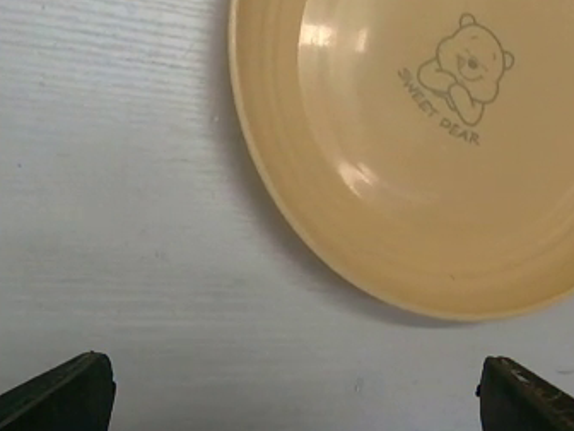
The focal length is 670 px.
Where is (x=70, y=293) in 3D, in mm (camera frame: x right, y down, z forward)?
(-78, 29, 245)

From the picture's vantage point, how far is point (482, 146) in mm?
279

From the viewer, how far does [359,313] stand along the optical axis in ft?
0.894

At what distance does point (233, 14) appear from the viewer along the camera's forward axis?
0.232m

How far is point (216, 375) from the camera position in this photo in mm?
259

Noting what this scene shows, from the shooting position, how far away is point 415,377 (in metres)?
0.280

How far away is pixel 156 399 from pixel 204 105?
11.2 centimetres

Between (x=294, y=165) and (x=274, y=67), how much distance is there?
0.118 ft

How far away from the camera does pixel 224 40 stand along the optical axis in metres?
0.256

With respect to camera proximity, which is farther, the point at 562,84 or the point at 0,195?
the point at 562,84

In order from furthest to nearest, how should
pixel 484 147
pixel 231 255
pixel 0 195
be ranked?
pixel 484 147
pixel 231 255
pixel 0 195

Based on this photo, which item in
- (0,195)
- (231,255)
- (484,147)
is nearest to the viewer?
(0,195)

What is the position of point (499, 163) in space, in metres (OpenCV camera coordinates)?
(0.089, -0.021, 0.281)

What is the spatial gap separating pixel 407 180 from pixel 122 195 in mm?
111

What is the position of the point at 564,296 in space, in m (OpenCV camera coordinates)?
(0.115, 0.033, 0.269)

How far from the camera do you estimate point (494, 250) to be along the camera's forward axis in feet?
0.924

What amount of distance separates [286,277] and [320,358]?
0.119 feet

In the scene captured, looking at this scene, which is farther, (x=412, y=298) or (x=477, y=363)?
(x=477, y=363)

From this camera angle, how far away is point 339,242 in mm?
263

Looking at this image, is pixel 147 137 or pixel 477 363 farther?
pixel 477 363

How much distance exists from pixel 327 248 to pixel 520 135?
0.100 meters

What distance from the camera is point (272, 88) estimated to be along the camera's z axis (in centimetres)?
25.1

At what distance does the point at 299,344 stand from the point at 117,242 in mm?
81
